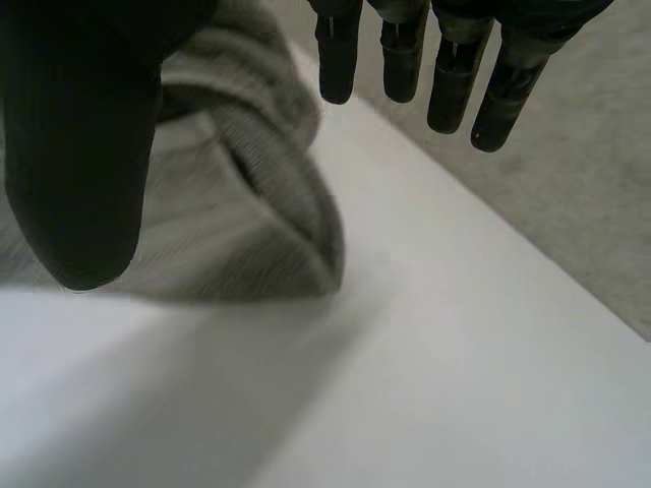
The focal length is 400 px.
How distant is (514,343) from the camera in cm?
46.3

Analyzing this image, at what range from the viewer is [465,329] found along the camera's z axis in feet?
1.450

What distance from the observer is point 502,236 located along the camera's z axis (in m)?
0.591

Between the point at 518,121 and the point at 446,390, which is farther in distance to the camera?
the point at 518,121

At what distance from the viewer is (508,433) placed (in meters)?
0.388

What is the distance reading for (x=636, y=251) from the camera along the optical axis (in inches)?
21.55

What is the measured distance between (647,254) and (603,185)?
0.363ft

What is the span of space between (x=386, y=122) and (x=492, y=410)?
463mm

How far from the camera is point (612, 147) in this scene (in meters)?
0.530

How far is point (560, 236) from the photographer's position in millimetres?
592

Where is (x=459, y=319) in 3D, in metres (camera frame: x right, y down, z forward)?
(0.153, 0.088, 0.447)

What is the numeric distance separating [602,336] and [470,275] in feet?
0.712

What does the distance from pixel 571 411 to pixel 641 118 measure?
375 mm

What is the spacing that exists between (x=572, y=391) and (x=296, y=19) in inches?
28.41

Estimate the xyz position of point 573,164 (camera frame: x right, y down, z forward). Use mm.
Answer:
(354, -108, 559)

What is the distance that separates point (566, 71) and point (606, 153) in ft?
0.402

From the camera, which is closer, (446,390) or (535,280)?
(446,390)

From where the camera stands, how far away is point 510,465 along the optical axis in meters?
0.369

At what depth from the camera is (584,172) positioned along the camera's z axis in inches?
21.83

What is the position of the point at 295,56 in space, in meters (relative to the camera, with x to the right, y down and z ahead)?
(-0.047, -0.326, 0.706)
